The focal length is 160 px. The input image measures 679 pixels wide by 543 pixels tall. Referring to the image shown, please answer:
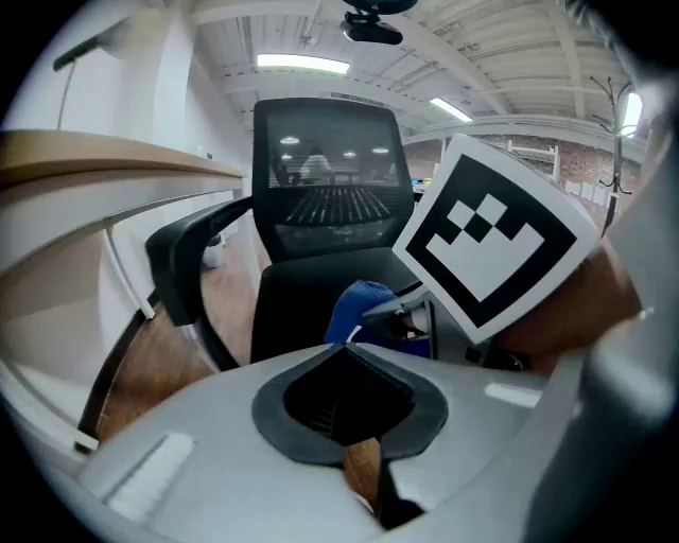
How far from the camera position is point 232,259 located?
155.6 cm

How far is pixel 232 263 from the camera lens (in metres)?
1.48

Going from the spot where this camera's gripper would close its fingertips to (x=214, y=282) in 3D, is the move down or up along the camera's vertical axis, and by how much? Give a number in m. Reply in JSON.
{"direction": "down", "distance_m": 0.075}

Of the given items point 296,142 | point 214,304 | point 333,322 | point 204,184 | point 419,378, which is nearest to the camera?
point 419,378

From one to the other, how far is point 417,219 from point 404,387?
0.252 ft

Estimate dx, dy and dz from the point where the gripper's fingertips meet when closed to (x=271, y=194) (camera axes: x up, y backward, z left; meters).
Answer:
(0.241, -0.259, 0.186)

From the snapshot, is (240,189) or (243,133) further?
(243,133)

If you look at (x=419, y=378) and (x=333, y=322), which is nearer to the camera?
(x=419, y=378)

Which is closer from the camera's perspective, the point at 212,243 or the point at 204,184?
the point at 204,184

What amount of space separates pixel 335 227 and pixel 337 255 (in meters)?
0.10

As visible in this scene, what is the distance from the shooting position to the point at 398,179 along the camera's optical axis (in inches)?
18.19

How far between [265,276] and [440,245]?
1.420ft

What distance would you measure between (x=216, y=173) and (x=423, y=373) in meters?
0.57

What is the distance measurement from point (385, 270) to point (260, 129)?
548 mm

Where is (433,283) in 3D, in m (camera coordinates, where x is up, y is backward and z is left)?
(-0.007, -0.069, -0.043)

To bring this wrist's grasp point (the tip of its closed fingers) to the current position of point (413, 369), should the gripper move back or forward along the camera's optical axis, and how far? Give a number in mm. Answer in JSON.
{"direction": "back", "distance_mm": 42}

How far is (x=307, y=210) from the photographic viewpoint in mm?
424

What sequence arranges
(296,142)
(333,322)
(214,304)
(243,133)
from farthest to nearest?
(243,133) > (214,304) > (296,142) > (333,322)

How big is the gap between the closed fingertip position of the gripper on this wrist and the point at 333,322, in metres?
0.11

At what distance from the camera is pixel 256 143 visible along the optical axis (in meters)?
0.34

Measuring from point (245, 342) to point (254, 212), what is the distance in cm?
72.7

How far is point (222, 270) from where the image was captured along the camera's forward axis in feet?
4.39

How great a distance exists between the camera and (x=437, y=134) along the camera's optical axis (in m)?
3.45

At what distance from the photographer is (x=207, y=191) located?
32.5 cm

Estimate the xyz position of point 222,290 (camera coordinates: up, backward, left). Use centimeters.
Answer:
(-17.9, -111.1, 95.3)

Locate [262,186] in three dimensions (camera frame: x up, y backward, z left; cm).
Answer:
(20.8, -35.7, 19.8)

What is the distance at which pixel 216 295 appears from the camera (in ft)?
3.44
